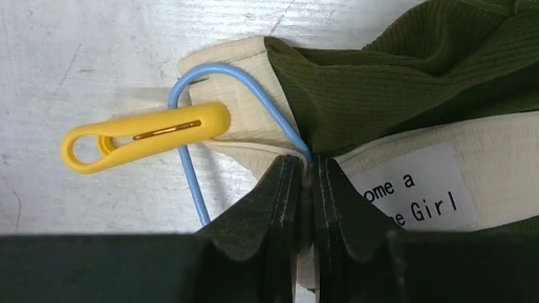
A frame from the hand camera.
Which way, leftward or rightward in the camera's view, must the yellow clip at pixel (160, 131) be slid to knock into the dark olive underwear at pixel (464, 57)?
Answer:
Rightward.
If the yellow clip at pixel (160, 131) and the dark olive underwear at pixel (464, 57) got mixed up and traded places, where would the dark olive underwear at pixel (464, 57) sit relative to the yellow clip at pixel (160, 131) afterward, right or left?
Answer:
Left.
